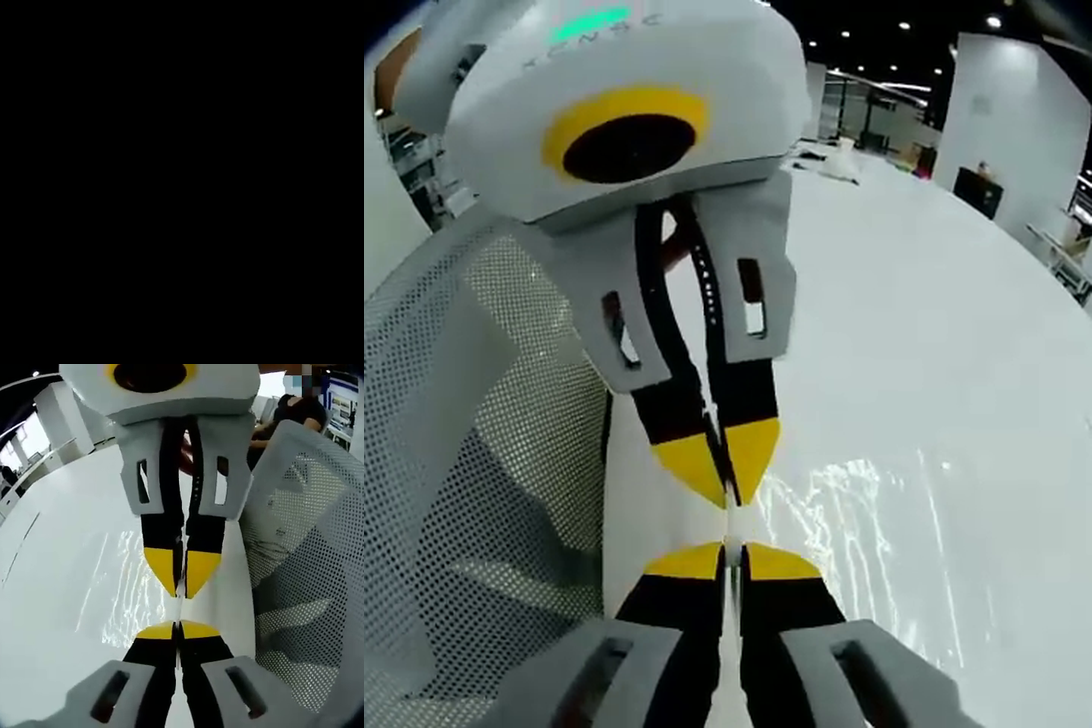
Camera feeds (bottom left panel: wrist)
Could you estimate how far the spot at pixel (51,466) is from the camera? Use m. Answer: 2.039 metres
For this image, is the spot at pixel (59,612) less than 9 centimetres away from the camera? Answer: no
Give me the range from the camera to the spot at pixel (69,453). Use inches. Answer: 105.7 inches
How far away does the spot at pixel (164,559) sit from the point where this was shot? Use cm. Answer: 10.7 centimetres
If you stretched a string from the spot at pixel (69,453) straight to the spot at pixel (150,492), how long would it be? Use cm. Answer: 435.1 centimetres
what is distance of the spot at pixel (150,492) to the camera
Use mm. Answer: 91 millimetres
